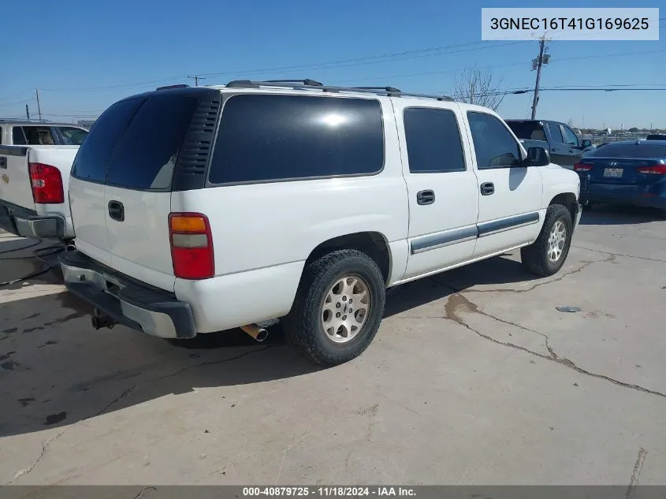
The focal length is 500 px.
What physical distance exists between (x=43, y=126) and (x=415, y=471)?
871 centimetres

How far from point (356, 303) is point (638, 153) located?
874cm

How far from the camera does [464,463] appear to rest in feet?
8.89

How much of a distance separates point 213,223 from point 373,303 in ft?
4.99

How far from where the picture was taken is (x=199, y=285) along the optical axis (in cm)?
286

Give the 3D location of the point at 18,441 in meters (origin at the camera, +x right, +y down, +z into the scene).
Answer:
(-1.79, 1.09, 2.87)

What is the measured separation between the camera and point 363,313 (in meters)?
3.84

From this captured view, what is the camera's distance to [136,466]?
8.76ft

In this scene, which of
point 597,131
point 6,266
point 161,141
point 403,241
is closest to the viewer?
point 161,141

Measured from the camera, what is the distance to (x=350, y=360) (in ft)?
12.5

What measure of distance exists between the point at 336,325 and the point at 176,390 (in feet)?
3.90

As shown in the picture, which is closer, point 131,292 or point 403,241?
point 131,292

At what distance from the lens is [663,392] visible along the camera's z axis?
3430 mm

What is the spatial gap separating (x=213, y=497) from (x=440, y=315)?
288 cm

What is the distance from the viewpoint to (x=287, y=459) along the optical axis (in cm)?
273

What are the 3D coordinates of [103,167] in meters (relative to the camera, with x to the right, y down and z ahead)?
(-1.58, -0.56, 3.46)

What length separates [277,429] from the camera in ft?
9.84

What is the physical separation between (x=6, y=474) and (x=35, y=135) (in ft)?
25.4

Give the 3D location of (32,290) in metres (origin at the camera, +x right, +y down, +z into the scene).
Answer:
(-3.20, 0.44, 5.38)

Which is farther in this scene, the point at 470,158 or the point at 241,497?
the point at 470,158

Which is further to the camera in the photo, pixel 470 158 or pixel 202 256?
pixel 470 158

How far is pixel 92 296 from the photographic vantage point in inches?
137

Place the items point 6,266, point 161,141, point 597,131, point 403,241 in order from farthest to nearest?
point 597,131 > point 6,266 > point 403,241 > point 161,141
